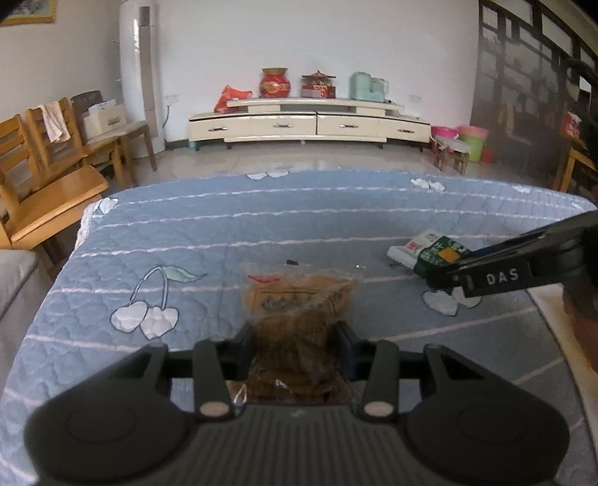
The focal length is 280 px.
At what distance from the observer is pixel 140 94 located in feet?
5.769

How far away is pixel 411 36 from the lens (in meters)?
1.846

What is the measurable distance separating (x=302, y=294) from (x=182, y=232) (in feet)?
0.720

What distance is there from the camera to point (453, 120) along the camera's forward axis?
7.768 feet

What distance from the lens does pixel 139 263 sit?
0.258 m

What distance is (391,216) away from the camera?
1.092 feet

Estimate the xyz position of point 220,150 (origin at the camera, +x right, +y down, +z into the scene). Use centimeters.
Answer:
(-66.9, -99.1, 224.3)

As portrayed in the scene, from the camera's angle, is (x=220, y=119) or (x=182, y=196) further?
(x=220, y=119)

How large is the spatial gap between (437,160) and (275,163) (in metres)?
1.375

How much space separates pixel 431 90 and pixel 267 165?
1894 mm

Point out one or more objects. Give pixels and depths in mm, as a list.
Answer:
- cream cabinet (310, 123): 2162 mm
- green packet (441, 254): 231 mm
- blue quilted table cover (224, 232): 301 mm

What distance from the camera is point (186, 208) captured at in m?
0.348

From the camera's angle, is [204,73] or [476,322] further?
[204,73]

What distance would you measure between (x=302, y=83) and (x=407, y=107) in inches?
41.49

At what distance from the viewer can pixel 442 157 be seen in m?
1.973

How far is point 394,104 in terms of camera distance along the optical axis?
2203 mm

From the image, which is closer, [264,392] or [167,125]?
[264,392]

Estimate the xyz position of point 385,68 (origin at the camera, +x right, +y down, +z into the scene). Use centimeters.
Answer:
(82.5, -183.4, 207.4)
